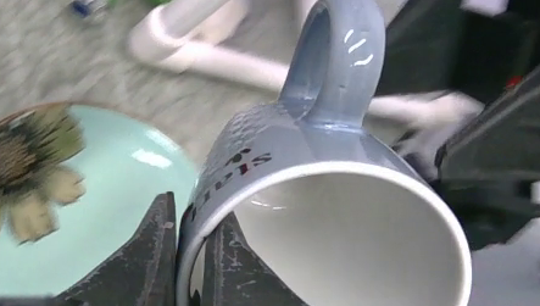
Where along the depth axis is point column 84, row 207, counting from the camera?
13.7 inches

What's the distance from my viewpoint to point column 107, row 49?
15.6 inches

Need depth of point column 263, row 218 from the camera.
6.8 inches

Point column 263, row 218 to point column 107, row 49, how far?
10.8 inches

